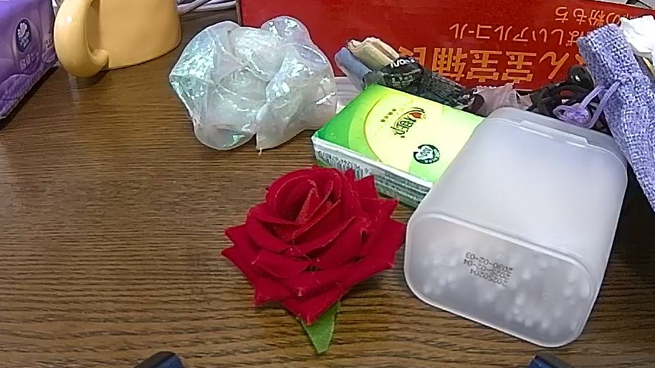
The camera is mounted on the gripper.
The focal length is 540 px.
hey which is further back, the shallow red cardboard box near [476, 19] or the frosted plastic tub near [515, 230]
The shallow red cardboard box.
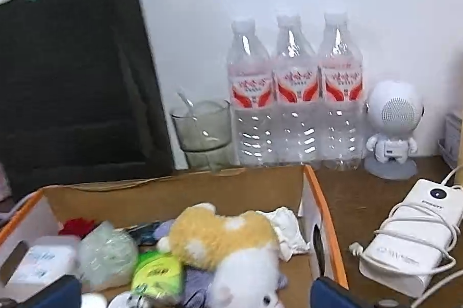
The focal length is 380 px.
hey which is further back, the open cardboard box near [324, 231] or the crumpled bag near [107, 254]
The crumpled bag.
